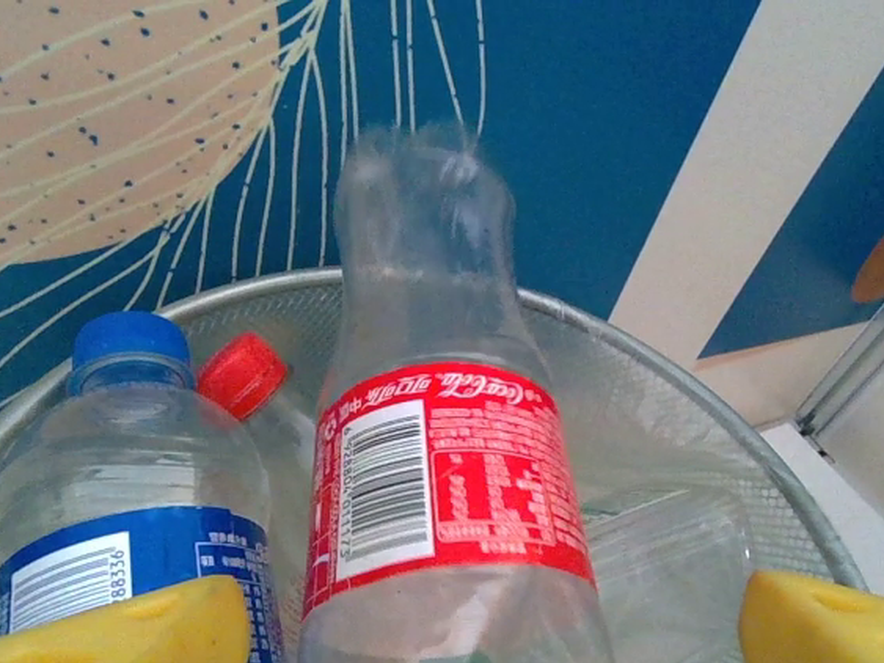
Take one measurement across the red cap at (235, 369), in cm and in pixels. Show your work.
Real size ≈ 2.2 cm
Endpoints: (218, 352), (268, 402)
Size in the image = sqrt((268 - 218)^2 + (402 - 352)^2) = 71 px
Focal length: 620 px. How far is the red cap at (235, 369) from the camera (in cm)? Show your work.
Distance from the camera = focal length * real size / size in the image = 620 * 2.2 / 71 = 19.2 cm
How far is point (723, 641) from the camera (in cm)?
22.3
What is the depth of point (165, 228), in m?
0.23
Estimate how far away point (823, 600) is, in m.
0.08
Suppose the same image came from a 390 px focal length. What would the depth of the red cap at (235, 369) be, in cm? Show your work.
Distance from the camera = focal length * real size / size in the image = 390 * 2.2 / 71 = 12.1 cm
